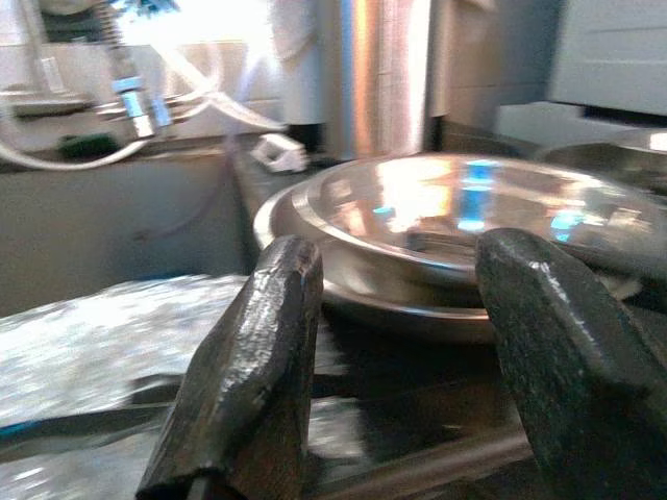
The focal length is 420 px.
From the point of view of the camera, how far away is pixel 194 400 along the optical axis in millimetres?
56

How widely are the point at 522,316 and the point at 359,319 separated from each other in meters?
0.09

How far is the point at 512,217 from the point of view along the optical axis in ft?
0.67

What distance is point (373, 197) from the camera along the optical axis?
0.22m

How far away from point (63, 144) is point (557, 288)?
0.57m

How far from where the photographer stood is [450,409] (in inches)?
5.37

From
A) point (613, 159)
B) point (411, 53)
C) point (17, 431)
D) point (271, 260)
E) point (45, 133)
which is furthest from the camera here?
point (45, 133)

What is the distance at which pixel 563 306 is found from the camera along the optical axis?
0.07 metres

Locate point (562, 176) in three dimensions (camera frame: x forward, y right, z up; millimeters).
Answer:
(204, 114, 32)

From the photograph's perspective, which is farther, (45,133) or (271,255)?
(45,133)

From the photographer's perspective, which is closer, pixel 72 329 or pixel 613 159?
pixel 72 329

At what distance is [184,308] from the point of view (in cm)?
15.0

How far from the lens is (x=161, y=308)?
14.9cm

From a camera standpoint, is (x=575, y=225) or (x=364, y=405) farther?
(x=575, y=225)

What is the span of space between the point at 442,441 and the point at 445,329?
3.4 centimetres

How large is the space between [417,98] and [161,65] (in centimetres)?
34.2

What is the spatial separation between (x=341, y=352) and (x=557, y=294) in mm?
98

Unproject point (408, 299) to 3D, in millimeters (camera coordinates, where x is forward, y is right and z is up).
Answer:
(148, 27, -21)

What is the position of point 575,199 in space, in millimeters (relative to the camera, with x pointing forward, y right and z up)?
(192, 114, 19)

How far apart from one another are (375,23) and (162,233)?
1.243 ft

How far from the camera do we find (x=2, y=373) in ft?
0.41

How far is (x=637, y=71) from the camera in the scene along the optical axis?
16.30 inches

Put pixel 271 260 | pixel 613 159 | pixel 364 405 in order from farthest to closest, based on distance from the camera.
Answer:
pixel 613 159, pixel 364 405, pixel 271 260
